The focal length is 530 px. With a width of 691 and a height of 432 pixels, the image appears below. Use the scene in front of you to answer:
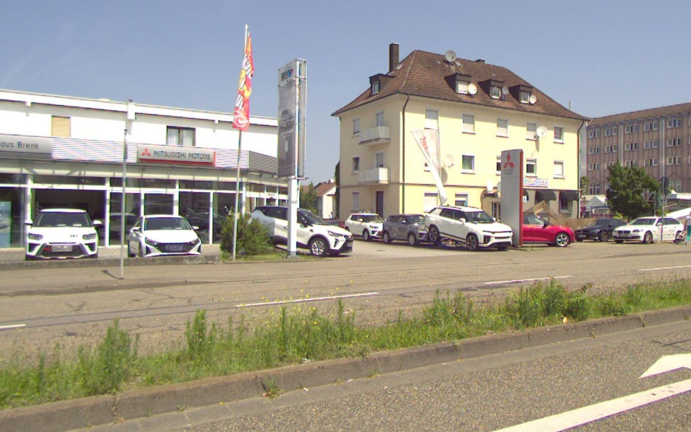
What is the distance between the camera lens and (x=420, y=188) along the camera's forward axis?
3702cm

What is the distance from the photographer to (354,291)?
9.87m

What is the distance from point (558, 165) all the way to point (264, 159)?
27446 mm

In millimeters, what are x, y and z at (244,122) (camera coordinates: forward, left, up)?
(15965, 3036, 2698)

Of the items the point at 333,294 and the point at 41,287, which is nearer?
the point at 333,294

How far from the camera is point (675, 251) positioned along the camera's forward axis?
19721 mm

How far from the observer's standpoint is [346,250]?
20.4 meters

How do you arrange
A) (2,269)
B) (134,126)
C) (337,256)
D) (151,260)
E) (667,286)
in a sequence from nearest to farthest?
1. (667,286)
2. (2,269)
3. (151,260)
4. (337,256)
5. (134,126)

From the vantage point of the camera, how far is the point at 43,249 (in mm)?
14500

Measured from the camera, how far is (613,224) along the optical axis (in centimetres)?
2896

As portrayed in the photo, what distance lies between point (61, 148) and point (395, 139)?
20.8 meters

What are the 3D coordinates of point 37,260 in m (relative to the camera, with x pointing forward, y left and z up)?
(13.61, 7.72, -1.07)

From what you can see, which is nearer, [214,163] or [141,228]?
[141,228]

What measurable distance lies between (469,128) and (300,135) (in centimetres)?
2422

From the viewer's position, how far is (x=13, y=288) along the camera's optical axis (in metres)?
10.6

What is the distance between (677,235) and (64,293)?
28.1 metres

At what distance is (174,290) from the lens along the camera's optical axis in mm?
10471

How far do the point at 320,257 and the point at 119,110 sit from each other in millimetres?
16480

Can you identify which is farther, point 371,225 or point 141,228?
point 371,225

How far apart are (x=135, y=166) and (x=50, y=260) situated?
33.4 feet

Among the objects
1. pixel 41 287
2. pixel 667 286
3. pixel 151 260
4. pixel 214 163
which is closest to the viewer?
pixel 667 286

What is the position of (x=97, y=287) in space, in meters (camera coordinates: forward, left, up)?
(10.85, 4.97, -1.37)

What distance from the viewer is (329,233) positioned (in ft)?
62.1
